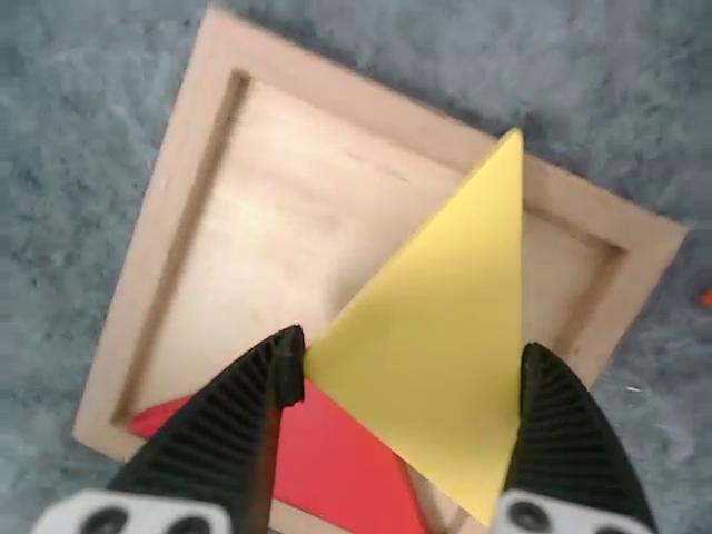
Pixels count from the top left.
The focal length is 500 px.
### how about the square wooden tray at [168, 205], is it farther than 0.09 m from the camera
Yes.

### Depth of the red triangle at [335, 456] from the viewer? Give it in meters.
0.141 m.

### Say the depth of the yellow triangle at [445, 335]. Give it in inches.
4.4 in.

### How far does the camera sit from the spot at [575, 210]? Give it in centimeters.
12.4 cm.

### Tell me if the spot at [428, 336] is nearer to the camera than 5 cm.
No.

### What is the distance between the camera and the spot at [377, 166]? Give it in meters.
0.129 m.

